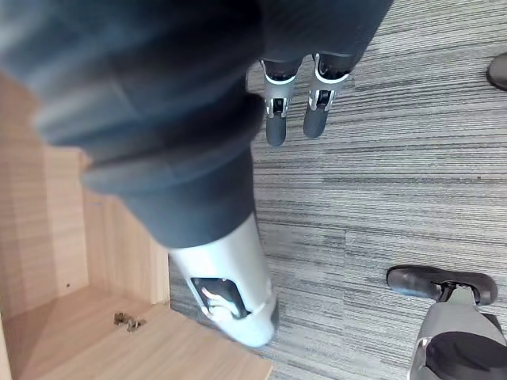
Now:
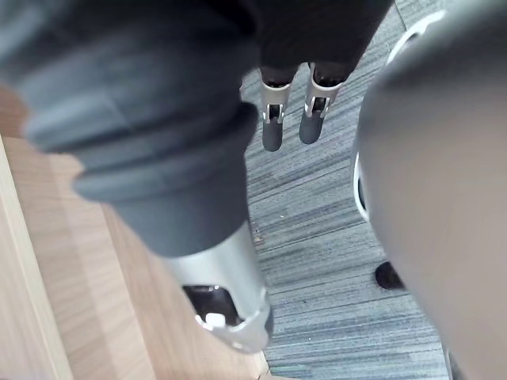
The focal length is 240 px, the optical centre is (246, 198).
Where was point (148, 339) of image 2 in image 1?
[89, 248]
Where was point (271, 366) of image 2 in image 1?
[171, 298]
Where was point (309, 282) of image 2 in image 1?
hidden
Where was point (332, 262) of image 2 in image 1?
hidden
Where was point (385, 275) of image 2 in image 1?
hidden
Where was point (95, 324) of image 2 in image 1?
[46, 224]
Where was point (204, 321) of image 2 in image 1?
on the gripper
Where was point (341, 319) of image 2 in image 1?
hidden
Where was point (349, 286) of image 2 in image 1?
hidden
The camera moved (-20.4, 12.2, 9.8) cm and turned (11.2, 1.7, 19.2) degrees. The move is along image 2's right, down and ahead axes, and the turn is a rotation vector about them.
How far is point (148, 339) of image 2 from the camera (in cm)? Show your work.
In image 1: (89, 248)
Lens distortion: small
Without the rotation = (89, 248) rotated by (-11.2, -1.7, -19.2) degrees = (101, 358)
Shift in x = 101 - 148 = -47 px
Pixels from centre = 101 - 246 = -145 px
Depth = (focal length · move right - pixels from centre · move ahead) / shift = (240 · (-20.4) - (-145) · 9.8) / (-47) = (-4896 - (-1421)) / (-47) = -3475 / (-47) = 73.9 cm
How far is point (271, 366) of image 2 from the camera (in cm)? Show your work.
In image 1: (171, 298)
Lens distortion: small
Without the rotation = (171, 298) rotated by (-11.2, -1.7, -19.2) degrees = (204, 383)
Shift in x = 204 - 271 = -67 px
Pixels from centre = 204 - 246 = -42 px
Depth = (focal length · move right - pixels from centre · move ahead) / shift = (240 · (-20.4) - (-42) · 9.8) / (-67) = (-4896 - (-411.6)) / (-67) = -4484.4 / (-67) = 66.9 cm
